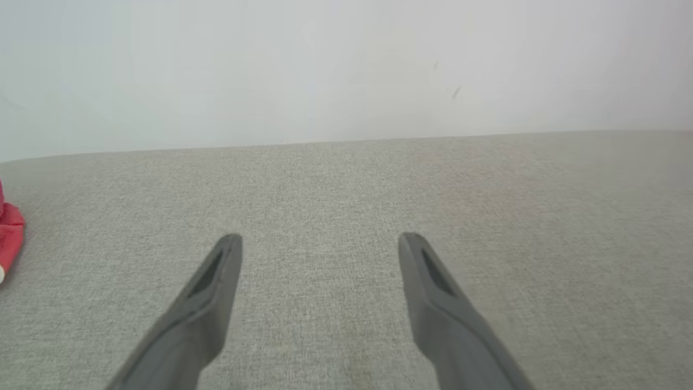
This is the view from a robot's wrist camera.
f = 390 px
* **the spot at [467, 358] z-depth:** 7.4 cm
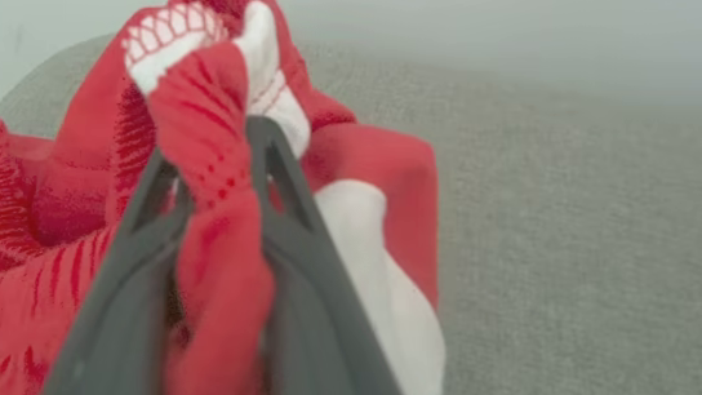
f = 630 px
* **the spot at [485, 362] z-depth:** 21.4 cm
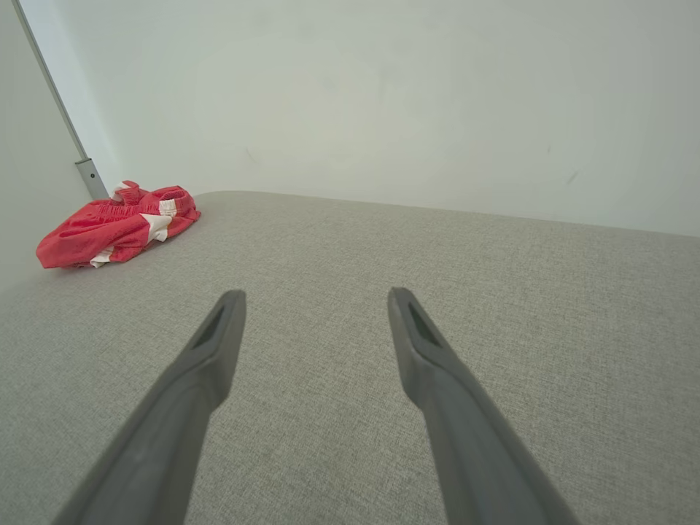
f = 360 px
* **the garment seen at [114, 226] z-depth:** 38.1 cm
